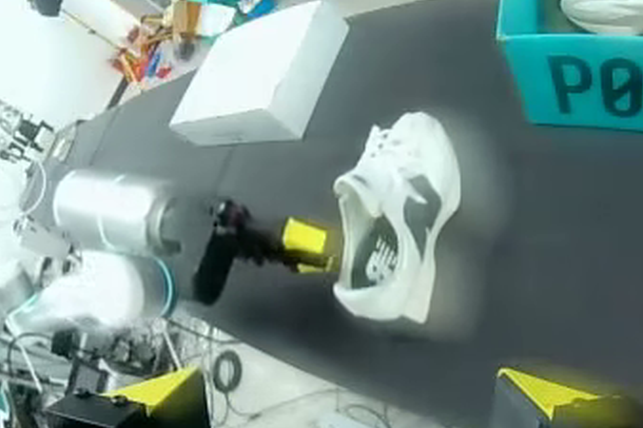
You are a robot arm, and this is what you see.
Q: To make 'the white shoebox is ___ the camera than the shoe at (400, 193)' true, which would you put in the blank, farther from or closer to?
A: farther from
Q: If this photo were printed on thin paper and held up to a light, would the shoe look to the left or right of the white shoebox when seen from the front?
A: right
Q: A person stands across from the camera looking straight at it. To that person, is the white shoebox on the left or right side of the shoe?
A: right
